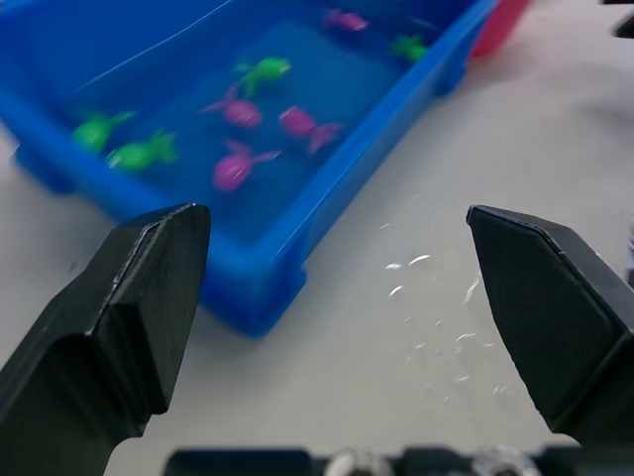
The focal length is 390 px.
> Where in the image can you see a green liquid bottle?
no green liquid bottle in view
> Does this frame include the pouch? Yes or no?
no
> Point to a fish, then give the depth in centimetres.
(239, 170), 22.0 cm
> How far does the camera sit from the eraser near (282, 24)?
not in the image
